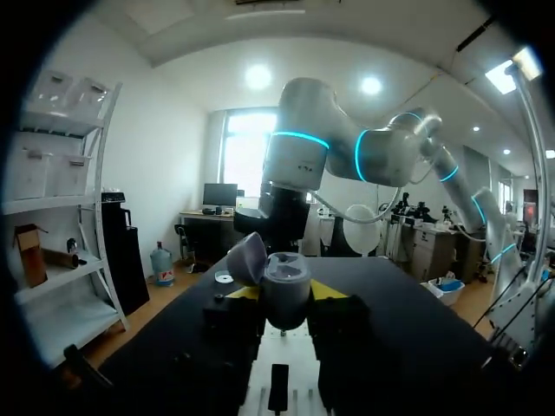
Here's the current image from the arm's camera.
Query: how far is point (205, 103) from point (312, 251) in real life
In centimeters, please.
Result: 298.7
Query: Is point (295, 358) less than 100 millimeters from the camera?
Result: no
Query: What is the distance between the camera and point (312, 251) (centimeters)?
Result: 270.5
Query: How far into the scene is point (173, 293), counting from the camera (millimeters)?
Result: 1476
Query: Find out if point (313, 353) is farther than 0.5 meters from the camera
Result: no
